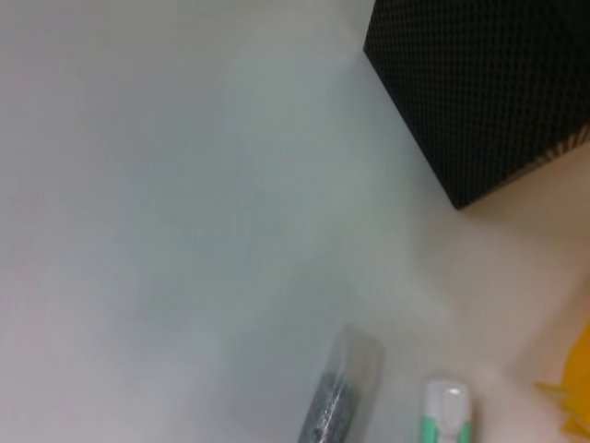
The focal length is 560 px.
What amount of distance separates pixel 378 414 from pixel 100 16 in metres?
0.177

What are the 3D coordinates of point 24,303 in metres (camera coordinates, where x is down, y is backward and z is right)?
(0.028, -0.195, -0.096)

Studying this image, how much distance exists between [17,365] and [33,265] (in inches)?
1.34

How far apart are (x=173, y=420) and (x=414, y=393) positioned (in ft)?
0.268

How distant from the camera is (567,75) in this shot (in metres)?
0.112

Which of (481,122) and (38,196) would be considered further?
(38,196)

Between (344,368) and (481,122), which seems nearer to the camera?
(481,122)

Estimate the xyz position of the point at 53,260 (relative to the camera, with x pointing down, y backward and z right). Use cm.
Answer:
(1.3, -19.7, -8.7)

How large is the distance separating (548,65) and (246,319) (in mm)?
124

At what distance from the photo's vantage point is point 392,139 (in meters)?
0.206

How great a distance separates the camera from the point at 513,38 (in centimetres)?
12.2

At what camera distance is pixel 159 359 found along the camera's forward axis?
192 millimetres

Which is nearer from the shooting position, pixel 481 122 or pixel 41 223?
pixel 481 122

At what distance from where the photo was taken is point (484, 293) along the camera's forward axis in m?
0.197

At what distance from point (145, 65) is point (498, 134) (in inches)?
5.16

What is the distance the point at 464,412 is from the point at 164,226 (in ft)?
0.399

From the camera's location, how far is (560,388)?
0.622ft

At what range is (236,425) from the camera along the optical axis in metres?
0.189

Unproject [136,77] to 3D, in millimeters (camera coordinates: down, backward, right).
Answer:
(-54, -209, -61)

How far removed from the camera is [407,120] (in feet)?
0.662

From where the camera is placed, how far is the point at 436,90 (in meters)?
0.169
